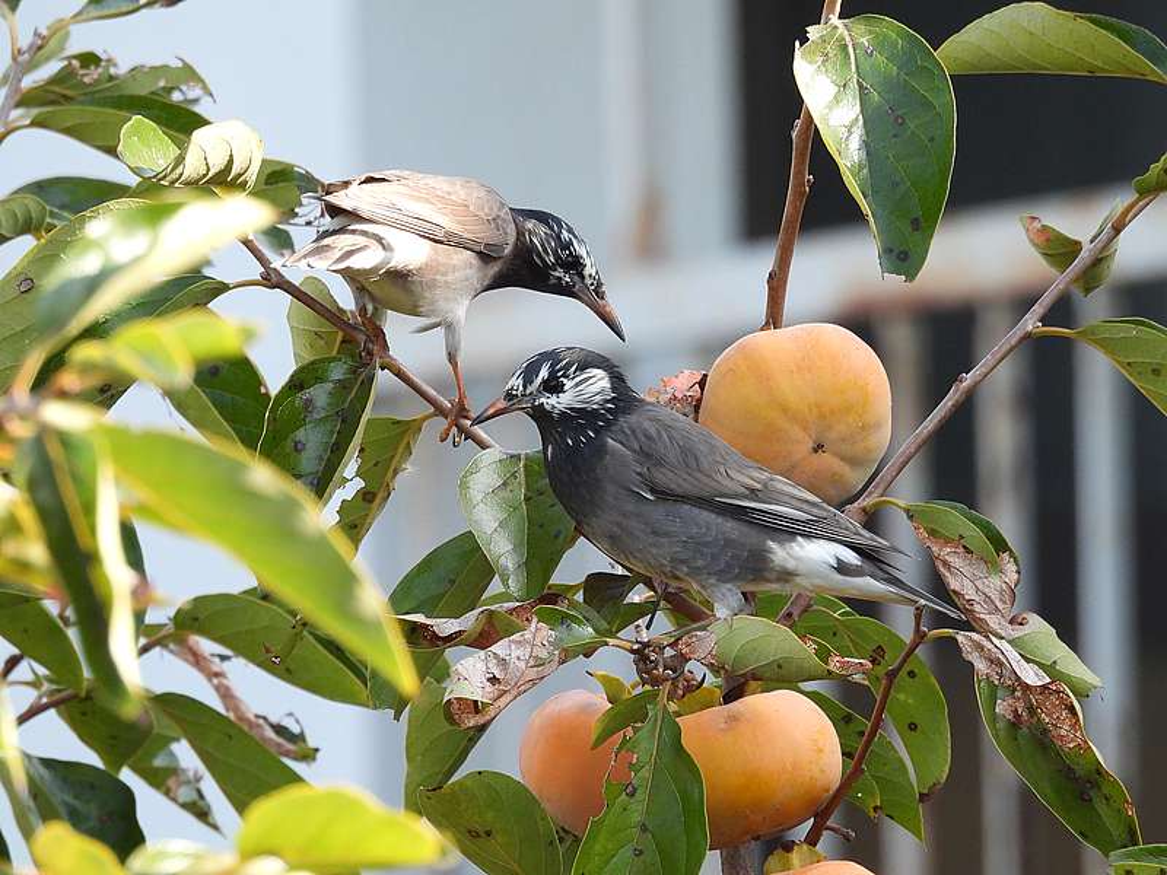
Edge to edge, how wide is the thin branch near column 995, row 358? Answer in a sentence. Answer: Side to side, the width of the thin branch near column 995, row 358 is about 6 mm.
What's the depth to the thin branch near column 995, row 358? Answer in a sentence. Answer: Measured from the camera, the thin branch near column 995, row 358 is 1090 mm away.
